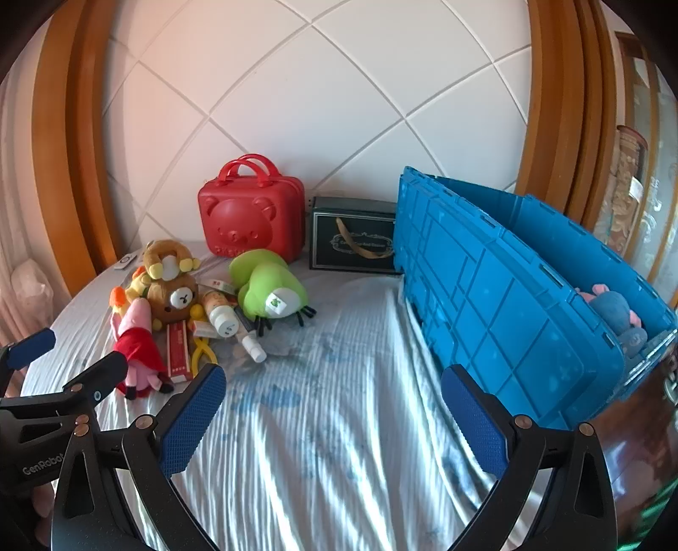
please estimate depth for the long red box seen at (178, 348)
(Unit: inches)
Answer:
~16.5 inches.
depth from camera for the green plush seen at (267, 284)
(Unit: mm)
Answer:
~483 millimetres.
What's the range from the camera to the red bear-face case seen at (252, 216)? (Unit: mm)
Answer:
~595 millimetres.
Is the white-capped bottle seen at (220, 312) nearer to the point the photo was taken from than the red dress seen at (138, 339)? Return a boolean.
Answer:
False
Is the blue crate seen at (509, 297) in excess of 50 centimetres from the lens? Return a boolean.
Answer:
False
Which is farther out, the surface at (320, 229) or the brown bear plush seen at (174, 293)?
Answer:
The surface at (320, 229).
